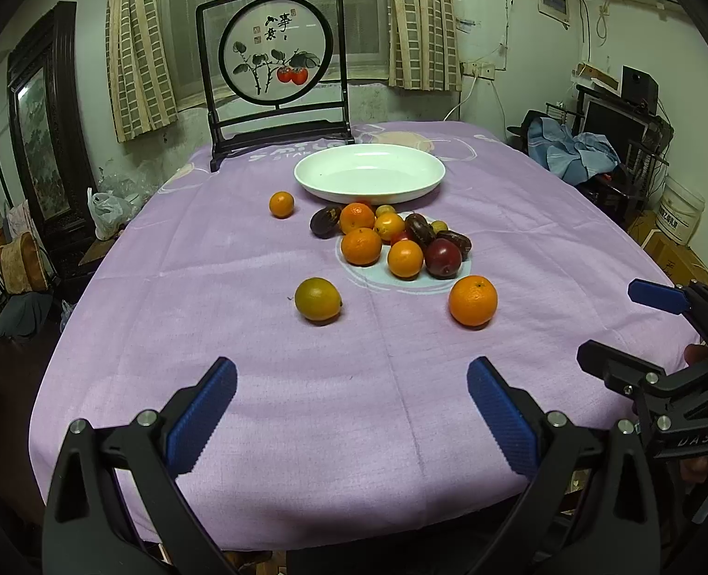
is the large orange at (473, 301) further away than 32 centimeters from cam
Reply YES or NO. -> NO.
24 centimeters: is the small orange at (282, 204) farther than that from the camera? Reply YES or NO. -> YES.
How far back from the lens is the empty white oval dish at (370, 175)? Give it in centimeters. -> 48.2
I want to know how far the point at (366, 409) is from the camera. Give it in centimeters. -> 18.9
